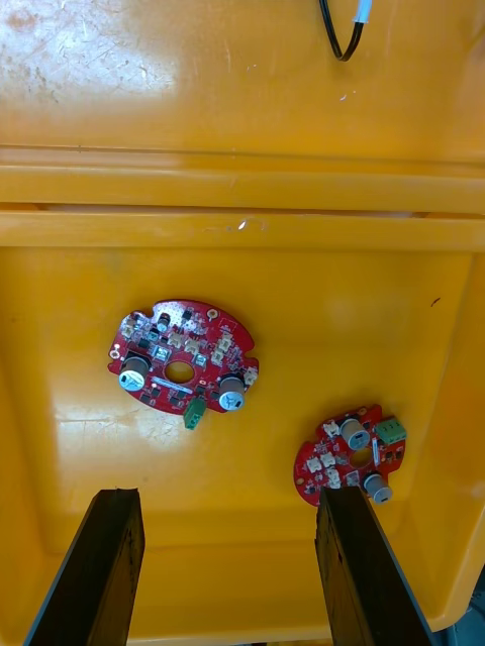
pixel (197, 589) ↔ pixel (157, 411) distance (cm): 15.6
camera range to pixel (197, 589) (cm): 31.0
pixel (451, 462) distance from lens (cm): 27.9
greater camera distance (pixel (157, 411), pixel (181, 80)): pixel (157, 411)
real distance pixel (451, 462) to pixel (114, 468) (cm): 24.3
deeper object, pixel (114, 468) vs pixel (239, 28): pixel (114, 468)
